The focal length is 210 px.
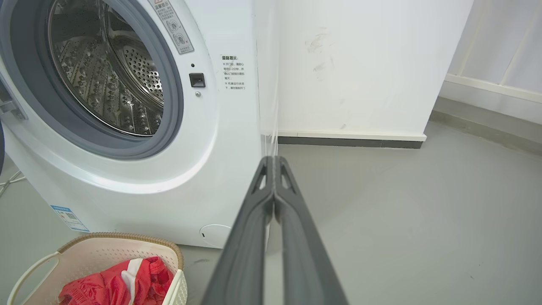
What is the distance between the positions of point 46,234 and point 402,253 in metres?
1.109

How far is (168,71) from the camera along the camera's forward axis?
12.71 inches

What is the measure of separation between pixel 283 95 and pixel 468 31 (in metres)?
1.114

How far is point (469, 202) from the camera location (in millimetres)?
710

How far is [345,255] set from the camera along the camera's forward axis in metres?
0.576

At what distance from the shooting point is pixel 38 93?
15.30 inches

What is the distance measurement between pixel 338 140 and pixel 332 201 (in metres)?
0.377

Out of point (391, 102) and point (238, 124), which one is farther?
point (391, 102)

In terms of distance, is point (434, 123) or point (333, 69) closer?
point (333, 69)

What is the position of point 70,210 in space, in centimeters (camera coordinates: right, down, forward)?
(-54.8, 16.7, 55.1)

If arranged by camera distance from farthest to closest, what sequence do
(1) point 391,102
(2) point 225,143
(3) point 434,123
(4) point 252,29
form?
1. (3) point 434,123
2. (1) point 391,102
3. (2) point 225,143
4. (4) point 252,29

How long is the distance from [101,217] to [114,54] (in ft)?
1.718

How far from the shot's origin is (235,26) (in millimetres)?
264

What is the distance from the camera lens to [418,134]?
0.952 m

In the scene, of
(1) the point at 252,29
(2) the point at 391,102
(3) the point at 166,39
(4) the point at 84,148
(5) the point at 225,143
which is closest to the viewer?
(1) the point at 252,29

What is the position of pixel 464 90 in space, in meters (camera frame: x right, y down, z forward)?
(1.219, -0.373, 1.260)

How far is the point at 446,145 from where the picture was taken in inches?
39.57

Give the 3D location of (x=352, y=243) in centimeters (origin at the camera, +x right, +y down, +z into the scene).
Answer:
(24.1, 27.3, 60.4)

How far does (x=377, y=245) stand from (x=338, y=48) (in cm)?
70.2

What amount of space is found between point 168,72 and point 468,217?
947 millimetres

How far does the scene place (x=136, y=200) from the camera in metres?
0.483

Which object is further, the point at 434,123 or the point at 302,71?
the point at 434,123

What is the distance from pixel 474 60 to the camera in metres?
1.129
